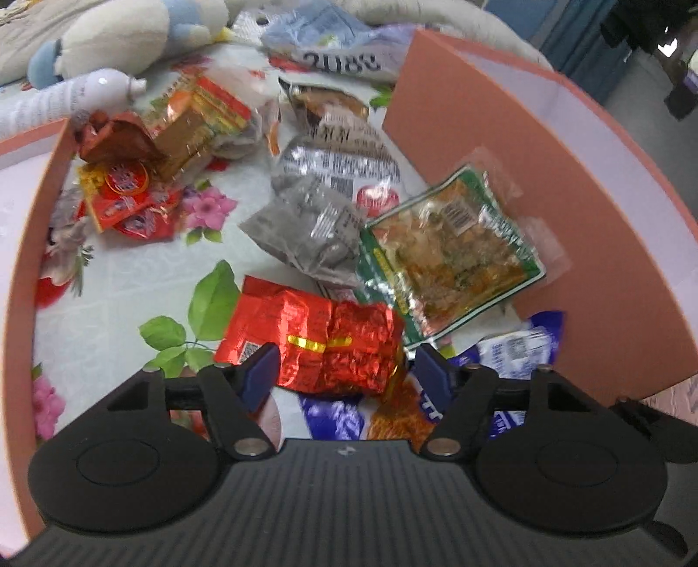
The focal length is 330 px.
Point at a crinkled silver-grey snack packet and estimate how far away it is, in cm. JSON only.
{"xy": [309, 227], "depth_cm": 16.9}
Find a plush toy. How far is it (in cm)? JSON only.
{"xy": [153, 38], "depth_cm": 22.4}
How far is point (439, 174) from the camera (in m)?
0.268
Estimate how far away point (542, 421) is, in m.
0.062
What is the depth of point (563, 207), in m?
0.171
